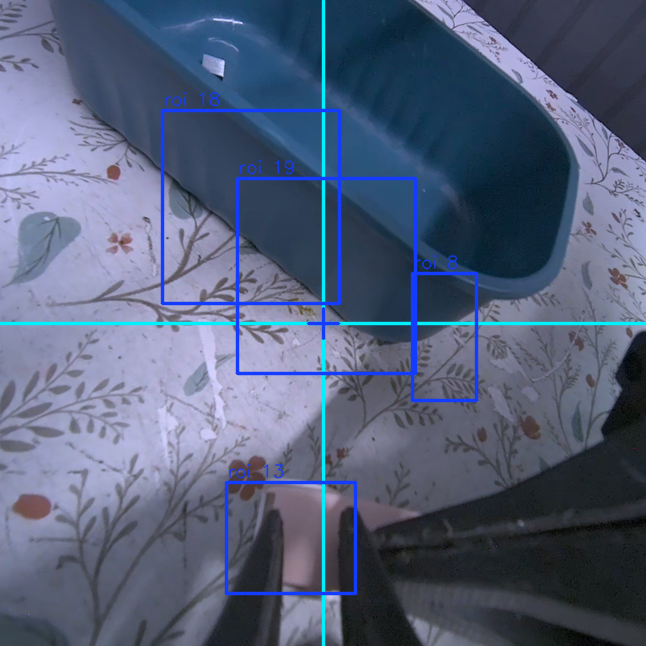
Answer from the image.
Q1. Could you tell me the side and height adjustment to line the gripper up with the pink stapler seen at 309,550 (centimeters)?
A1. right: 0.0cm / down: 0.6cm

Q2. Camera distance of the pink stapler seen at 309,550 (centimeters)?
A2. approximately 9.6cm

